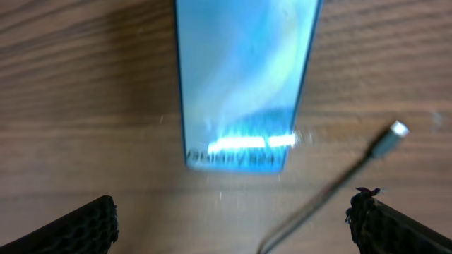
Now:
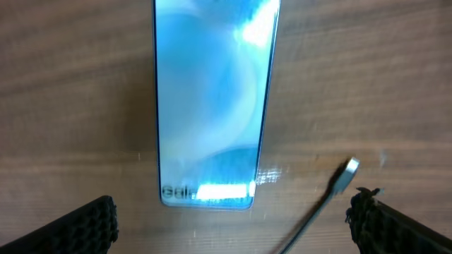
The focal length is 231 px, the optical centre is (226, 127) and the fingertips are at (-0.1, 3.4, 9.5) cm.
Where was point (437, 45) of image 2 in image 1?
out of view
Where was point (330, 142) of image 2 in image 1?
[377, 103]
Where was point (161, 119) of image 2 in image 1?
[183, 78]
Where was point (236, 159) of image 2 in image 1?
[269, 121]
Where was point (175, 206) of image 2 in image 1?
[201, 171]
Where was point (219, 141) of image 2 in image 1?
[250, 102]
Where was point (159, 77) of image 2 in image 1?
[179, 30]
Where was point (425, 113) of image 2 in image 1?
out of view
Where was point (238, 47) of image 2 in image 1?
out of view
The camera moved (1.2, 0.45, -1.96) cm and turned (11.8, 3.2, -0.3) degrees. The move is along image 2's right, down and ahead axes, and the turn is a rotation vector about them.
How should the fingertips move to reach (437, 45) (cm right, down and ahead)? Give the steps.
Same point in image 1: out of view, so can't triangulate
Estimated depth ≈ 15.5 cm
Right of the camera ≈ 14.4 cm
Down from the camera ≈ -5.6 cm
Offset = (right, down, depth) - fingertips = (14.4, -5.6, 15.5) - (-0.1, 3.4, 9.5) = (14.5, -9.0, 6.0) cm
Is that point where the fingertips would close? no
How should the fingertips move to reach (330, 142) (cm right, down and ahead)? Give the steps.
Same point in image 1: (377, 103)
Lens distortion: small
Corrected for the turn = (377, 103) rotated by (-11.8, -3.2, 0.3) degrees = (359, 151)
Shift in x = 359 - 330 = 29 px
Pixels from centre = 359 - 226 = 133 px
Depth = (focal length · move right - pixels from centre · move ahead) / shift = (231 · 1.2 - 133 · (-1.96)) / 29 = (277.2 - (-260.68)) / 29 = 537.88 / 29 = 18.5 cm
Right of the camera ≈ 8.5 cm
Down from the camera ≈ 1.3 cm
Offset = (right, down, depth) - fingertips = (8.5, 1.3, 18.5) - (-0.1, 3.4, 9.5) = (8.6, -2.1, 9.0) cm
Is that point where the fingertips would close? no
